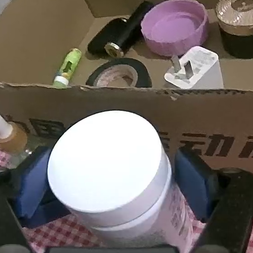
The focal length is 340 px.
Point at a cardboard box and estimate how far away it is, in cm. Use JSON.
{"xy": [244, 124], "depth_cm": 17.6}
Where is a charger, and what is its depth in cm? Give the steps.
Position in the image: (193, 71)
Edge pixels: (170, 68), (220, 68)
Size in pixels = 220 - 170 = 50 px
Physical size ≈ 4.2 cm
Distance = focal length · physical size / size in pixels = 340 · 4.2 / 50 = 28.6 cm
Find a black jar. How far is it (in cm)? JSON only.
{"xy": [246, 28], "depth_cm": 29.6}
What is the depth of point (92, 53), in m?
0.401
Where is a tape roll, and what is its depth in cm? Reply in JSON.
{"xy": [118, 75], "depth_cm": 36.1}
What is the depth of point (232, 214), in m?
0.070
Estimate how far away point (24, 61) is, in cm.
35.1
